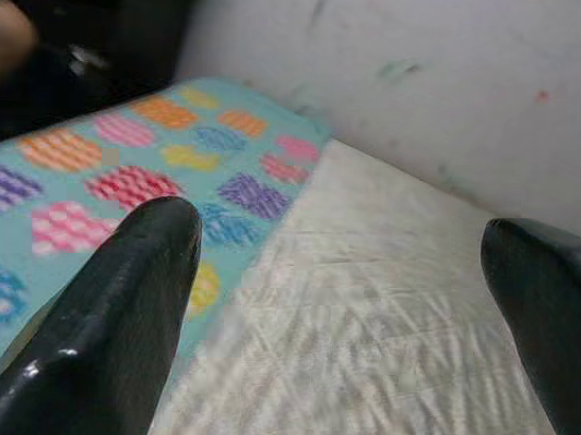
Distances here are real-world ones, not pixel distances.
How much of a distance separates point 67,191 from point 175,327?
68.3 centimetres

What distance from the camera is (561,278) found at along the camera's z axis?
70mm

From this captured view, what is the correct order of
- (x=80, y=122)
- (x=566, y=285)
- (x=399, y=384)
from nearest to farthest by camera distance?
1. (x=566, y=285)
2. (x=399, y=384)
3. (x=80, y=122)

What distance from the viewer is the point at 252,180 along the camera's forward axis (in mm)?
939

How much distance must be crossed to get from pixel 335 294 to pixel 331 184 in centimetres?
40.0

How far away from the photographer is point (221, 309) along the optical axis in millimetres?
612

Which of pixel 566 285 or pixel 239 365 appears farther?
pixel 239 365

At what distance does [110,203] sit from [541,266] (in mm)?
713

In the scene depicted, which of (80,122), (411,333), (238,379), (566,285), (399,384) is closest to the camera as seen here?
(566,285)

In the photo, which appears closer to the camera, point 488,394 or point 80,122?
point 488,394

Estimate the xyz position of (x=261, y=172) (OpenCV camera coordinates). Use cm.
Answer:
(-6.2, -9.9, 98.1)

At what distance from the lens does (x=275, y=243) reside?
2.582ft

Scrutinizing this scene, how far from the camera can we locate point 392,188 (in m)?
1.212

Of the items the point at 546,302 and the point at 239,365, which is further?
the point at 239,365

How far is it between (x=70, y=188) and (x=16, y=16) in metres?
0.507

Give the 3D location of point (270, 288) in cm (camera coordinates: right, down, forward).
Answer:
(-2.9, 10.8, 68.3)

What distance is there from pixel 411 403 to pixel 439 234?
56.3cm

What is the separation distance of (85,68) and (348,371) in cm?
102.1

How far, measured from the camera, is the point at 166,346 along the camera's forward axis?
86 mm

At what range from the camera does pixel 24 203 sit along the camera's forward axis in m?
0.641

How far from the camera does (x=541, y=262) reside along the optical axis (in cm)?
7.6

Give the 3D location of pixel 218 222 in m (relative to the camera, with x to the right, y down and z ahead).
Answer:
(-0.121, 0.009, 0.771)

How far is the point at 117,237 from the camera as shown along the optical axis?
7.9cm
